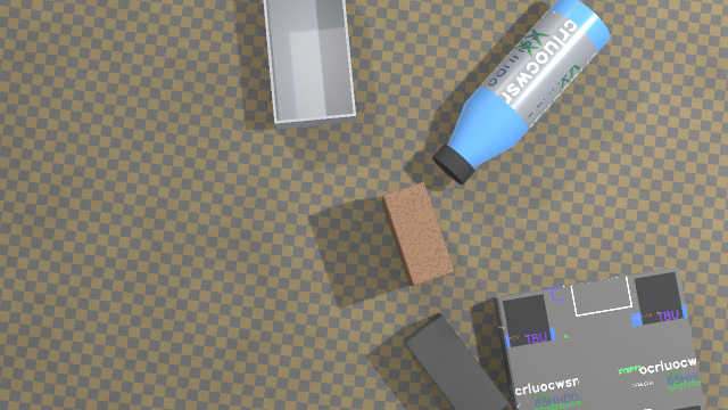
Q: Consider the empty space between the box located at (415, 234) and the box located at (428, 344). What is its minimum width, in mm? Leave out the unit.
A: 26
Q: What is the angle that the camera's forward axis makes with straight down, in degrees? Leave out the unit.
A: 4
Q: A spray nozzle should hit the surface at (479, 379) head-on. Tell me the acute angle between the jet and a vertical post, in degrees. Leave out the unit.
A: 0
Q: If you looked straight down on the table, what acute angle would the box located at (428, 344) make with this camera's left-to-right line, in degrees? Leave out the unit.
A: 53
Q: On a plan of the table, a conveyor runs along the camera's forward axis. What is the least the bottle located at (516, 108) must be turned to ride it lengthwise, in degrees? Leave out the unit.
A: 43
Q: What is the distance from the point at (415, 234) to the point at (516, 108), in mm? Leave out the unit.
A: 118
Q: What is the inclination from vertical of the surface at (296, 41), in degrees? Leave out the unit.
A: 90
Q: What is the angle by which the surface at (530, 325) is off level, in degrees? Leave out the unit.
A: 0
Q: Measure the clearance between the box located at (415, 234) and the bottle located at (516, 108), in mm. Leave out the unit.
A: 22
